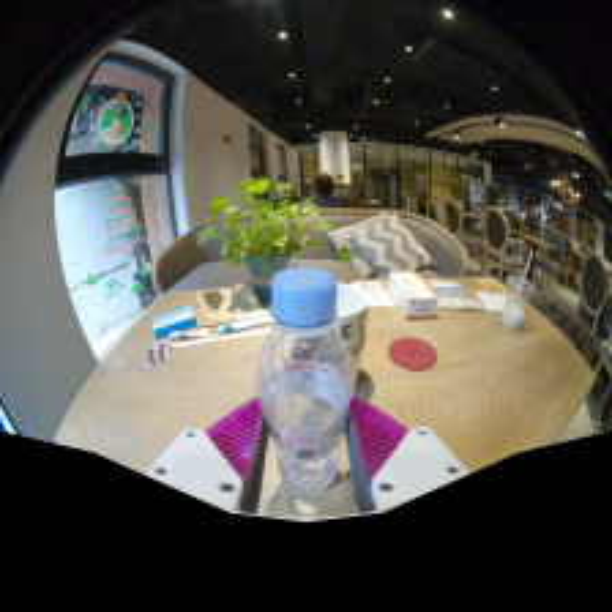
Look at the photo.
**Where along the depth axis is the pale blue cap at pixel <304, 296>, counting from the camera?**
Approx. 8.7 cm.

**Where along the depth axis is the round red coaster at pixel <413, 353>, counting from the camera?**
Approx. 37.7 cm.

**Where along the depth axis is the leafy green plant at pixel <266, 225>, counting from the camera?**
Approx. 51.3 cm.

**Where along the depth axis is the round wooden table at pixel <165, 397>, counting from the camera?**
Approx. 30.4 cm.

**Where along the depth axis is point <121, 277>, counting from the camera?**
Approx. 108.6 cm.

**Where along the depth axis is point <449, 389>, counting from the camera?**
Approx. 29.2 cm.

